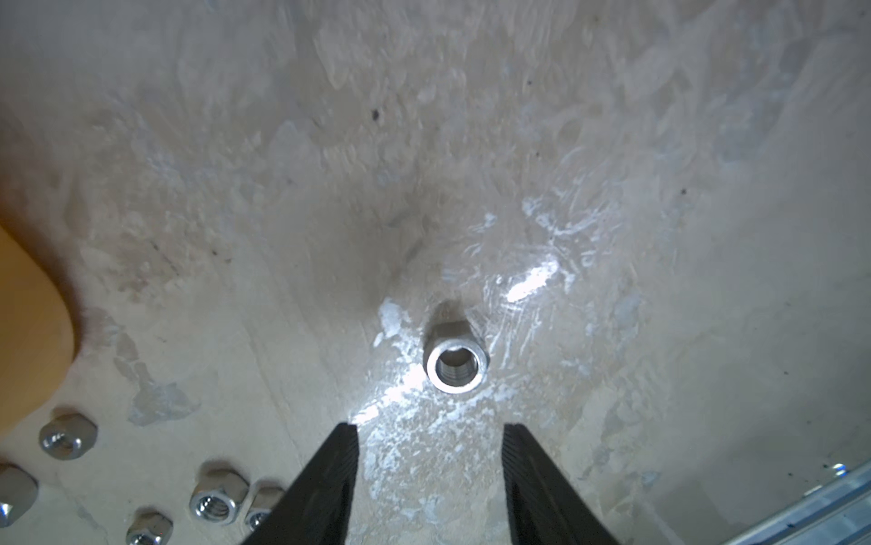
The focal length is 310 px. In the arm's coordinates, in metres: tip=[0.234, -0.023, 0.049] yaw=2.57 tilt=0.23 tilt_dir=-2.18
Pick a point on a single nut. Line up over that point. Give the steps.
Single nut: pixel (454, 366)
Where the gripper would land: (431, 388)
Offset right in the picture ~ 0.009 m
Offset up in the picture ~ 0.004 m
Picture right, in the arm's axes = (cos(yaw), sin(yaw)) = (cos(2.57), sin(2.57)) = (-0.841, 0.541)
Picture up, in the arm's axes = (-sin(yaw), cos(yaw)) = (-0.541, -0.841)
Move = offset right * picture right + offset up * picture up = 0.009 * (-0.841, 0.541) + 0.004 * (-0.541, -0.841) = (-0.010, 0.002) m
Goal = tip + move = (0.234, -0.023) + (-0.010, 0.002) = (0.224, -0.021) m
Length of the move = sqrt((-0.010)**2 + 0.002**2) = 0.010 m
Lined up to begin with (within 0.02 m)? 0.010 < 0.02, so yes
